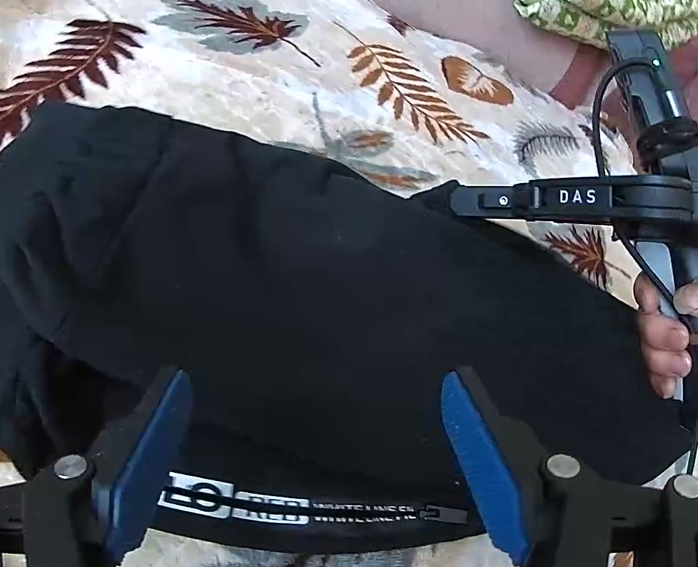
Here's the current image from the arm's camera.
[INFO] estimated 3D distance, the surface at (264, 506) to the surface at (610, 128): 0.905 m
[INFO] farther object (the surface at (449, 176) | the surface at (264, 506)): the surface at (449, 176)
[INFO] the surface at (542, 22) depth from viewpoint: 0.586 m
[INFO] the surface at (472, 53) depth estimate: 0.637 m
[INFO] range to the surface at (33, 303): 0.125 m
[INFO] estimated depth of the surface at (183, 1): 0.335 m
[INFO] direct distance the surface at (33, 303)–the surface at (449, 176): 0.324 m
[INFO] the surface at (542, 22) / the surface at (472, 53) distance: 0.129 m
